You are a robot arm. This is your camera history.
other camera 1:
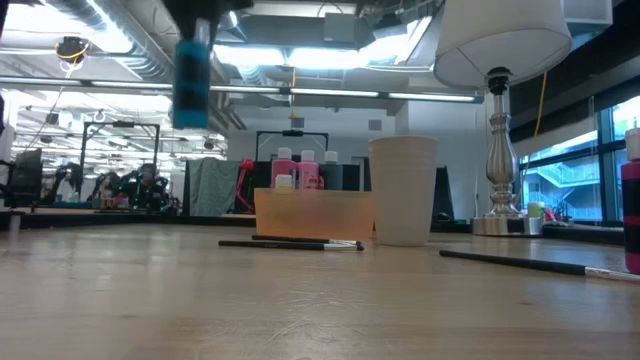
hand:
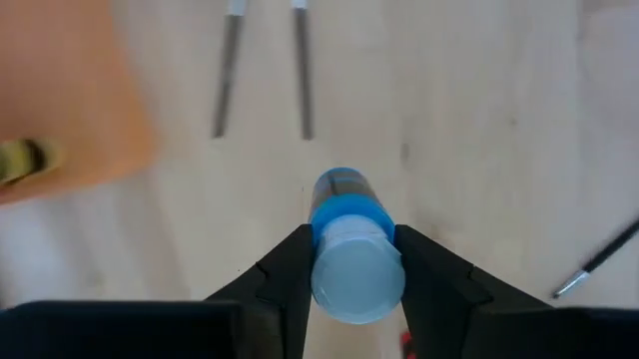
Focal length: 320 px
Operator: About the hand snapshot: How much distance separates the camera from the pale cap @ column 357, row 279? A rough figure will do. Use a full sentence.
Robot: The camera depth at the pale cap @ column 357, row 279 is 9 cm.
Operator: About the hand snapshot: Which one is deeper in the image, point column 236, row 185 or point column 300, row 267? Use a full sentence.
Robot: Comparing point column 300, row 267 with point column 236, row 185, the object at greater depth is point column 236, row 185.
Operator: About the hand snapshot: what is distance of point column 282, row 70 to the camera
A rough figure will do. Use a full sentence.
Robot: Point column 282, row 70 appears at a camera distance of 27 cm.
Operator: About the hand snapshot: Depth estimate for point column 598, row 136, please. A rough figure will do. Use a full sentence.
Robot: Point column 598, row 136 lies at roughly 26 cm from the camera.
